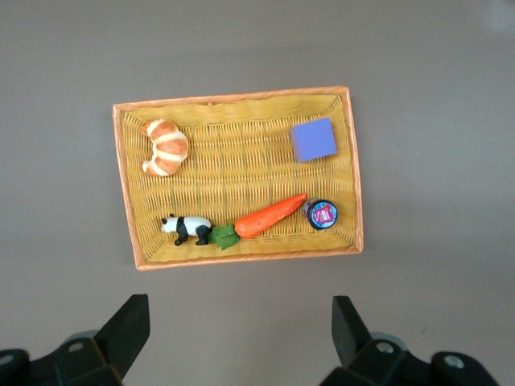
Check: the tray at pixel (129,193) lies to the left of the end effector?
yes

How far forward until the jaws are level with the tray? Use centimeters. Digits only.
37.1

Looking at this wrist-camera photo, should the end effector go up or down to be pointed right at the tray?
up

